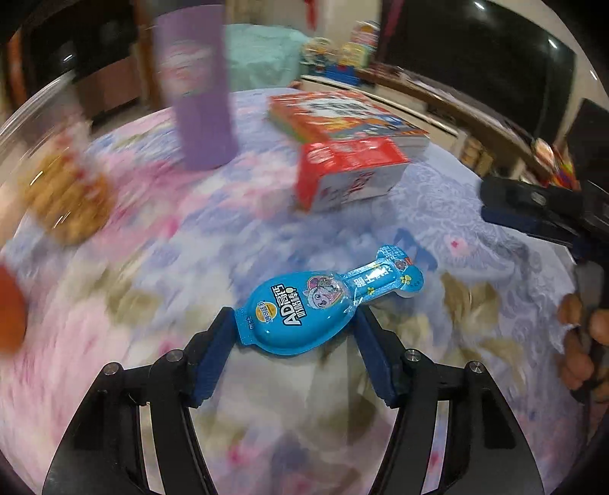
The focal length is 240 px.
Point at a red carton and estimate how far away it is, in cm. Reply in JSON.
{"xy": [350, 171], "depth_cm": 14.4}
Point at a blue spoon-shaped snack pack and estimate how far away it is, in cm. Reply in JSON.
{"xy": [305, 316], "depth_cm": 10.3}
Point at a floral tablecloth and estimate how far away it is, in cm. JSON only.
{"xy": [152, 267], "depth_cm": 14.1}
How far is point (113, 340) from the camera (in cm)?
10.4
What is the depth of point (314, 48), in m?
1.21
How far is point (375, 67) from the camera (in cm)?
106.8
